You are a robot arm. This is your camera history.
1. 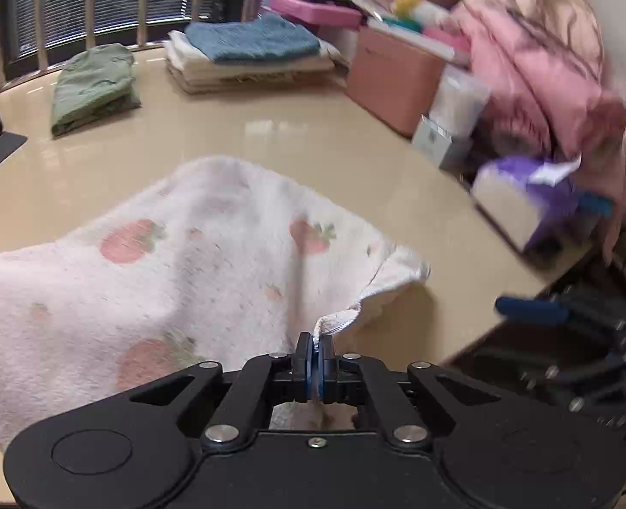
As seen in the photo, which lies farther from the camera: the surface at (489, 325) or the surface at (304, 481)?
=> the surface at (489, 325)
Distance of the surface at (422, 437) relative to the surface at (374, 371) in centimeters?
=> 3.9 cm
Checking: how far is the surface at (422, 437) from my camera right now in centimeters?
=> 5.6 cm
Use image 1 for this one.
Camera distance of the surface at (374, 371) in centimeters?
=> 9.4 cm
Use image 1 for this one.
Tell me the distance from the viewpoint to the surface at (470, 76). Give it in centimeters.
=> 36.8 cm
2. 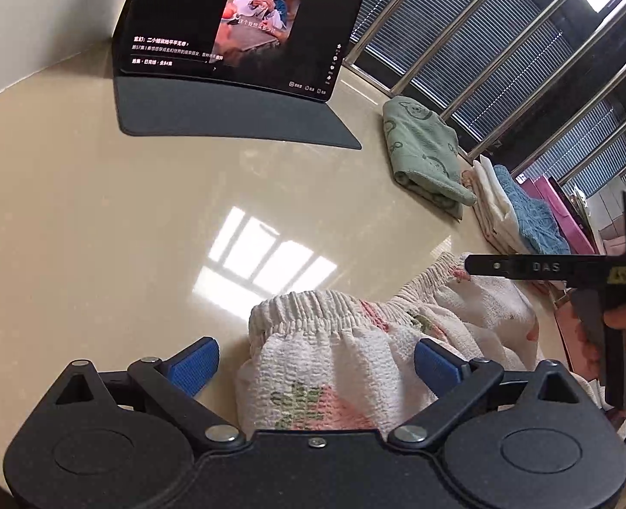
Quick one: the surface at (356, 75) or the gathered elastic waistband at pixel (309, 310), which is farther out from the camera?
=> the surface at (356, 75)
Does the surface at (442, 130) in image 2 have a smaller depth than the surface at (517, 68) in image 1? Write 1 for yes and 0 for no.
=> 0
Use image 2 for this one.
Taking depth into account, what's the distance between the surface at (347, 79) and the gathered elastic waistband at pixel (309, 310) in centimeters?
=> 57.6 cm
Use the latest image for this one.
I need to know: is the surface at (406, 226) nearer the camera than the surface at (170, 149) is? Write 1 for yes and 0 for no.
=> 0
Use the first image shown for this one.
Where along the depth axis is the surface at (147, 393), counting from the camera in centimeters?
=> 7.5 cm
